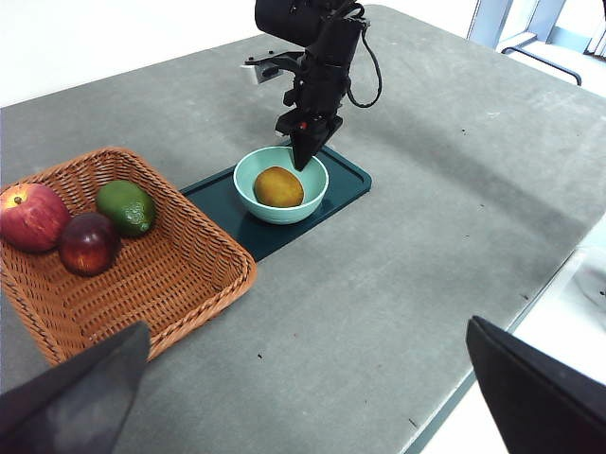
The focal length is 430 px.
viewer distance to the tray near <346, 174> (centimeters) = 65.0
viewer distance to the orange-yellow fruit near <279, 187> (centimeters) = 54.8
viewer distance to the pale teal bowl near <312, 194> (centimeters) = 57.6
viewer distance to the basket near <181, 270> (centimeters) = 49.5
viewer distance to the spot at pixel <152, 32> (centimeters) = 82.0
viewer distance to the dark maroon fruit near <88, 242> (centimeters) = 44.4
